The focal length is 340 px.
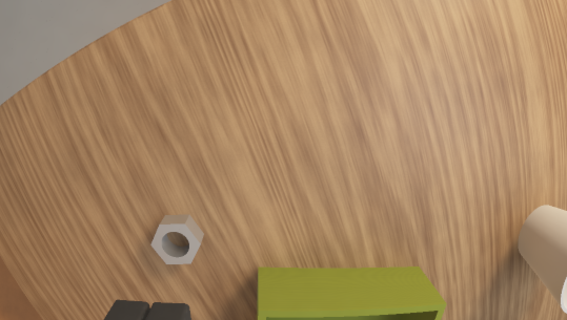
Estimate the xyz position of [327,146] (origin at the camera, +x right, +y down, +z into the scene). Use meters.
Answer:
(0.030, -0.010, 0.235)

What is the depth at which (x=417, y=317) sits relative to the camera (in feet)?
0.80

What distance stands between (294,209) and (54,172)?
0.616 feet

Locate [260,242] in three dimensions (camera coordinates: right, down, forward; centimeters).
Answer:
(-1.7, 6.2, 24.9)

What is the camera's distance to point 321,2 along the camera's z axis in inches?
8.34

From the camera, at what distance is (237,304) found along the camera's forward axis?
262mm

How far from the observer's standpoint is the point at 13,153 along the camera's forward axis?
0.22 metres

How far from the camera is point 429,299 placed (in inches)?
8.60

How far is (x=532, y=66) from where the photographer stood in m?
0.23

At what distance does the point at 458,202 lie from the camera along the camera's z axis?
0.25 meters

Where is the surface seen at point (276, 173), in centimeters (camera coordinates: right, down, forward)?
(-0.5, 0.9, 23.7)

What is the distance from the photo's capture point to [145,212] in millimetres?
238

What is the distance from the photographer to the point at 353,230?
0.827ft
